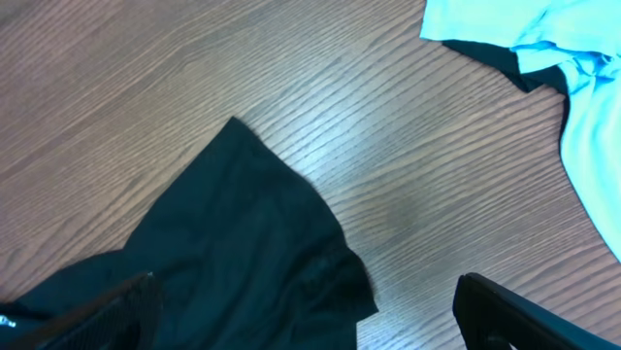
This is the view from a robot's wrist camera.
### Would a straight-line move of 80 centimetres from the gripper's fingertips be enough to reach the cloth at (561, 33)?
Yes

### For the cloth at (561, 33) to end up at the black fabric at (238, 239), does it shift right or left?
left

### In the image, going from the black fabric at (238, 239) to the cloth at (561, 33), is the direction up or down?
up

